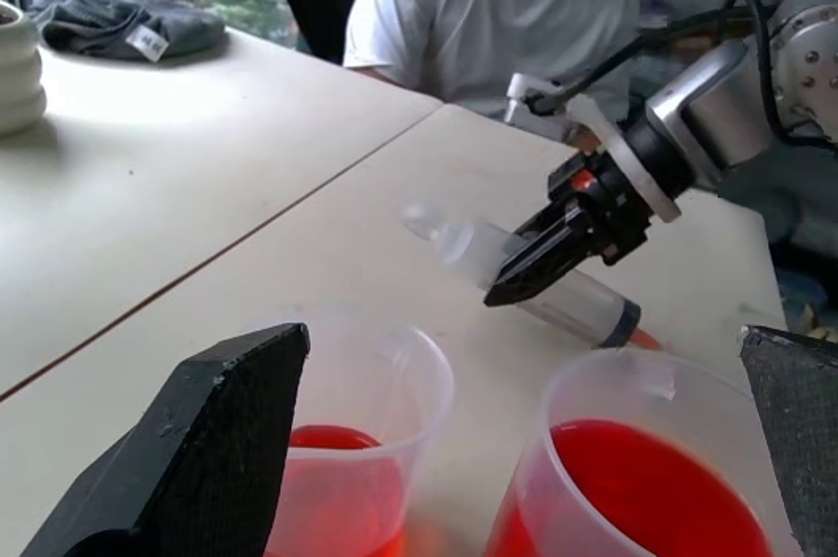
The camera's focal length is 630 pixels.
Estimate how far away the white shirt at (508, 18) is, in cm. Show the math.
Real size: about 46.6 cm
Endpoints: (351, 16), (636, 21)
Size in pixels = sqrt((636 - 351)^2 + (21 - 16)^2) = 285 px
Distance = focal length * real size / size in pixels = 630 * 46.6 / 285 = 103.0 cm
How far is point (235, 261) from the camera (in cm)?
38.9
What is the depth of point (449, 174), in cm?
57.1
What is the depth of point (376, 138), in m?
0.601
